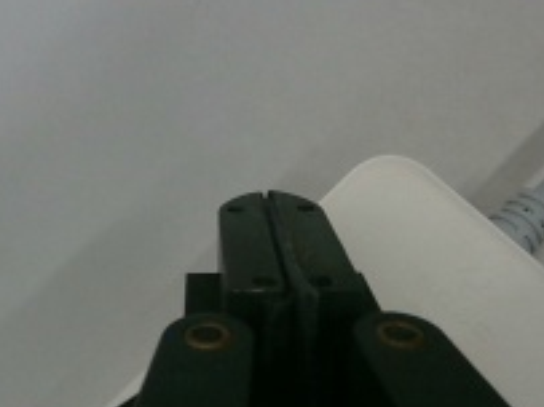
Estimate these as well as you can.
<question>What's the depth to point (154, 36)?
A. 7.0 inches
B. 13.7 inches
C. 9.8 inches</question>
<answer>A</answer>
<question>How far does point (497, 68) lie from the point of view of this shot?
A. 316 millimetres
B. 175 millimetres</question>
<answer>B</answer>
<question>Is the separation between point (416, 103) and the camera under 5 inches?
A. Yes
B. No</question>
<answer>B</answer>
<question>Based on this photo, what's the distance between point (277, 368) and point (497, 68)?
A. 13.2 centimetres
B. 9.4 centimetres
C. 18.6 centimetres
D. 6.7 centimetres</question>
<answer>A</answer>
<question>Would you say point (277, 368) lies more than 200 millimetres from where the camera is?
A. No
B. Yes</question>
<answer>A</answer>
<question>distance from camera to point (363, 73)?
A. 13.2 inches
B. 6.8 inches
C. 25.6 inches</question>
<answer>B</answer>
